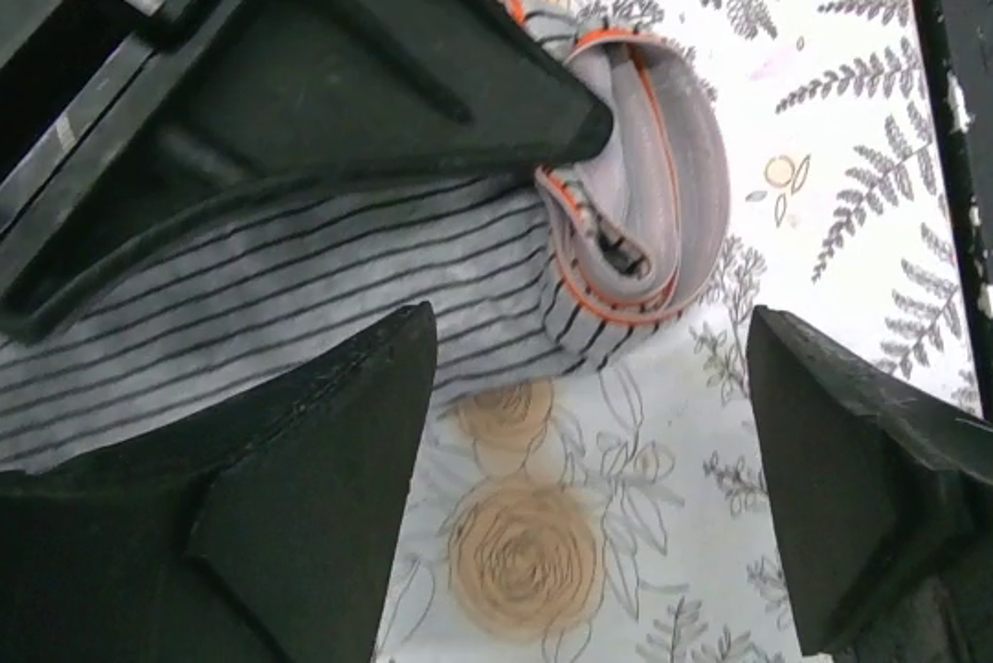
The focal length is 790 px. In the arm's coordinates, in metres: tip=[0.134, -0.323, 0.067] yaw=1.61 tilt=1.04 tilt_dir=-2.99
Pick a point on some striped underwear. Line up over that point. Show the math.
Striped underwear: pixel (555, 269)
Going straight down, the gripper lands at: (616, 336)
Gap right in the image: about -0.014 m
Gap up in the image: about 0.016 m
Image right, in the arm's axes = (cos(yaw), sin(yaw)) = (cos(1.61), sin(1.61)) = (-0.039, 0.999)
Image up, in the arm's axes = (-sin(yaw), cos(yaw)) = (-0.999, -0.039)
Move = gap right * image right + gap up * image up = -0.014 * (-0.039, 0.999) + 0.016 * (-0.999, -0.039) = (-0.015, -0.015) m
Goal = tip + move = (0.134, -0.323) + (-0.015, -0.015) = (0.119, -0.338) m
Length of the move = sqrt((-0.015)^2 + (-0.015)^2) = 0.021 m
Lined up before the move (within 0.02 m)? 0.021 >= 0.02, so no
